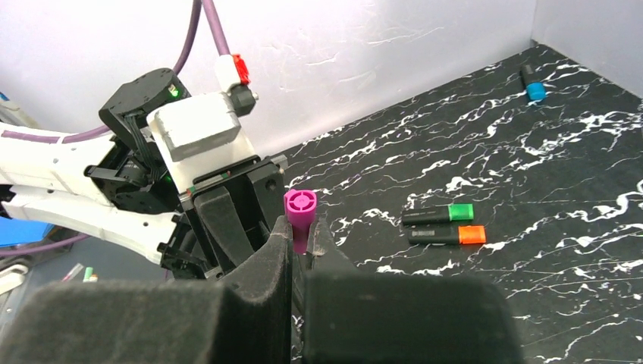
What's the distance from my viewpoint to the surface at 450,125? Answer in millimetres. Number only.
638

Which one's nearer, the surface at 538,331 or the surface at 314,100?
surface at 538,331

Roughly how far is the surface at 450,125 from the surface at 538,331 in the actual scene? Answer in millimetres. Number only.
383

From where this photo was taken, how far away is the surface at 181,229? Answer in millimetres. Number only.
454

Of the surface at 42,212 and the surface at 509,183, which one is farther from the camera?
surface at 509,183

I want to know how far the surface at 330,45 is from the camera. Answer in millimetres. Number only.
635

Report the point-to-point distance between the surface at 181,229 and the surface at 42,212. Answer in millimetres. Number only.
162

